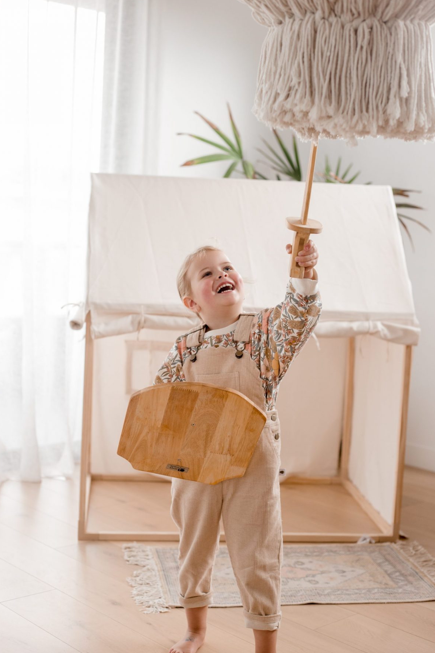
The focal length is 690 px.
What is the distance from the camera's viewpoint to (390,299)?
2.40 m

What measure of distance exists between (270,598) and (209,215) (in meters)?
1.42

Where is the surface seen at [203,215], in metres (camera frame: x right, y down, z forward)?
(-0.05, -0.41, 2.53)

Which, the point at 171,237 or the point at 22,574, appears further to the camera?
the point at 171,237

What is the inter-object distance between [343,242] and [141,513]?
127cm

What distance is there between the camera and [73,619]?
5.91 ft

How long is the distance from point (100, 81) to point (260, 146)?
108 centimetres

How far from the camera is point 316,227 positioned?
1.30m

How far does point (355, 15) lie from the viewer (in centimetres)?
107

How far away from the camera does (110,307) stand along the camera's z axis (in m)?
2.23

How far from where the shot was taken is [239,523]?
155cm

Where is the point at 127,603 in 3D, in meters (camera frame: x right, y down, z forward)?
(-0.25, 0.76, 1.91)

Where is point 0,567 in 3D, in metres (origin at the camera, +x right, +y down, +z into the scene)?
(-0.66, 0.73, 2.11)

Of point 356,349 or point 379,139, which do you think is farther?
point 379,139

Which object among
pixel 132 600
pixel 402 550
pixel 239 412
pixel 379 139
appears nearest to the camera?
pixel 239 412

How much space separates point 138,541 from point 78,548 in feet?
0.68

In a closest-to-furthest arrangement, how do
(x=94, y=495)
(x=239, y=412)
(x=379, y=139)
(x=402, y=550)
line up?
1. (x=239, y=412)
2. (x=402, y=550)
3. (x=94, y=495)
4. (x=379, y=139)

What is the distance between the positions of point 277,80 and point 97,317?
4.20 ft

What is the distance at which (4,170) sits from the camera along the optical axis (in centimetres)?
293

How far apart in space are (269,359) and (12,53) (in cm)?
199

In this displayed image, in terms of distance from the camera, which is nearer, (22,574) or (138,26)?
(22,574)

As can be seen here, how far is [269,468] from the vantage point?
5.14 ft

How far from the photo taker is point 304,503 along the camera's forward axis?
9.32 ft
